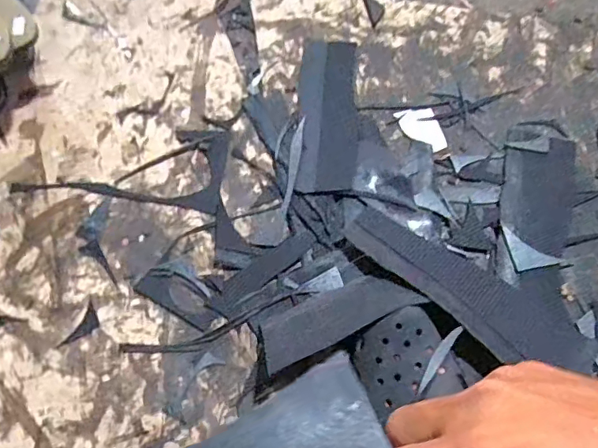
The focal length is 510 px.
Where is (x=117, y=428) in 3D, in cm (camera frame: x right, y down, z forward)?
(-19.6, 22.1, 55.0)

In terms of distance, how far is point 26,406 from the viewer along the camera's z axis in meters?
0.566

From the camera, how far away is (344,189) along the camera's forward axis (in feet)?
2.089

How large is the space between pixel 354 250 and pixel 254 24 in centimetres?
38.6

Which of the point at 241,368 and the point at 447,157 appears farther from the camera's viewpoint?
the point at 447,157

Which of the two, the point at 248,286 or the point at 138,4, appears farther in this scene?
the point at 138,4

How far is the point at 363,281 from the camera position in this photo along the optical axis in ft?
1.904

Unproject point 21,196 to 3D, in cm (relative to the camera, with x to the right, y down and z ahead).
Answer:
(-36.1, -3.5, 66.3)

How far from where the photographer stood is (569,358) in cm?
55.6

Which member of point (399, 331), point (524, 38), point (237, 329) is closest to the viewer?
point (399, 331)

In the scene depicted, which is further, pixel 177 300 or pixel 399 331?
pixel 177 300

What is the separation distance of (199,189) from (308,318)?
22.2 cm

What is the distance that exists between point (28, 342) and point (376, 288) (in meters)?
0.411

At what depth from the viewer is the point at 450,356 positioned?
511mm

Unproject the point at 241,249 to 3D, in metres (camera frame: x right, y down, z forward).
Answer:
(-0.070, 0.031, 0.621)

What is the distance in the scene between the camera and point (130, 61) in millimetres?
739

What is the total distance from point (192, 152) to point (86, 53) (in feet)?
0.782

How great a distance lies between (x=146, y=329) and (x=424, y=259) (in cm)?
33.5

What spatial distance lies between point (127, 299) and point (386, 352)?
1.017 ft

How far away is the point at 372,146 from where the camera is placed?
66.2 centimetres

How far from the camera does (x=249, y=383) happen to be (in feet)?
1.860

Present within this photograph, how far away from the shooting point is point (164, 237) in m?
0.640

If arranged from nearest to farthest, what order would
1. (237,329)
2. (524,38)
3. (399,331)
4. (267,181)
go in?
(399,331), (237,329), (267,181), (524,38)
